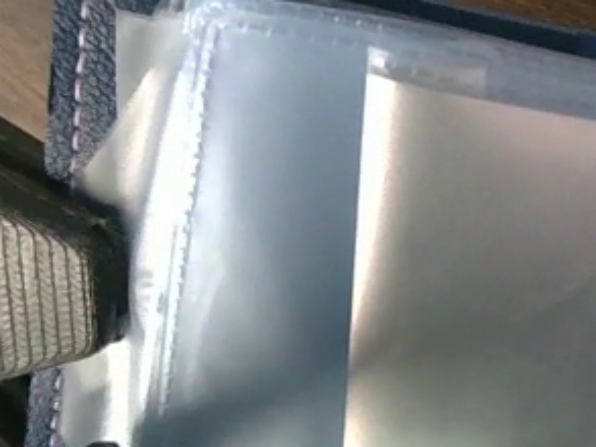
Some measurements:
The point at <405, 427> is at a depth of ninety-two millimetres.
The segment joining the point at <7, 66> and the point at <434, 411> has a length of one hundred ninety-seven millimetres.
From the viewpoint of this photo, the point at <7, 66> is two hundred forty-six millimetres away.
